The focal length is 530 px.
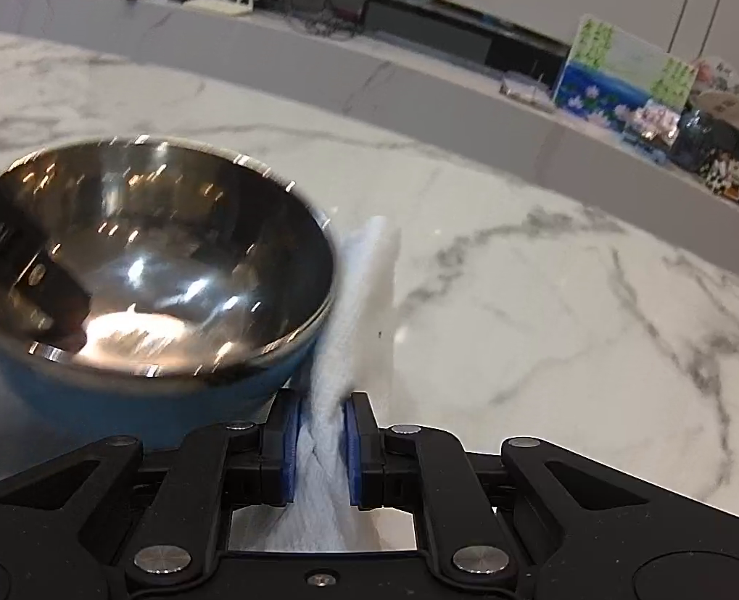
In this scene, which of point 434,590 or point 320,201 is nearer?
point 434,590

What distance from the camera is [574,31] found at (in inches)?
53.68

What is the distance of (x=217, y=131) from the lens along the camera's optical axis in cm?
41.4

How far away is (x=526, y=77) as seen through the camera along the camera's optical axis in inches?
59.16

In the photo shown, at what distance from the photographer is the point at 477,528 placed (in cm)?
6.5

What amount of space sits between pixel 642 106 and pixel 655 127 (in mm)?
101

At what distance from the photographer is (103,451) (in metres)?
0.080

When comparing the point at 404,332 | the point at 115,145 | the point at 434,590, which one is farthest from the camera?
the point at 404,332

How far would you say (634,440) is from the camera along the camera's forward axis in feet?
0.828

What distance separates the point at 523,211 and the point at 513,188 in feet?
0.147

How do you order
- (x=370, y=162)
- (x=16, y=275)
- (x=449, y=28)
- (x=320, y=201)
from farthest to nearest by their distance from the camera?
(x=449, y=28) → (x=370, y=162) → (x=320, y=201) → (x=16, y=275)

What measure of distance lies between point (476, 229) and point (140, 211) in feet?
0.836

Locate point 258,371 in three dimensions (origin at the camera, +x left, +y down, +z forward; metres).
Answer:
(0.027, 0.018, 0.130)

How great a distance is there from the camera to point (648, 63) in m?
1.324

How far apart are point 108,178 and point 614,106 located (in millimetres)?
1554

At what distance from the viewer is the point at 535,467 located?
0.271 ft

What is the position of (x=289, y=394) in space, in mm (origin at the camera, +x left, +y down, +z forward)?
(19, 23, 130)

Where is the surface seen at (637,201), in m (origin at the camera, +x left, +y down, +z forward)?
(-0.726, -0.254, 1.325)

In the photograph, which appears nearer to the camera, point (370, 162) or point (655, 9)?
point (370, 162)

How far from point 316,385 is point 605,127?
61.14 inches

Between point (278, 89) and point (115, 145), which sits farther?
point (278, 89)

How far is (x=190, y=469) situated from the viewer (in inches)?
3.05

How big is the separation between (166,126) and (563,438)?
0.364 meters
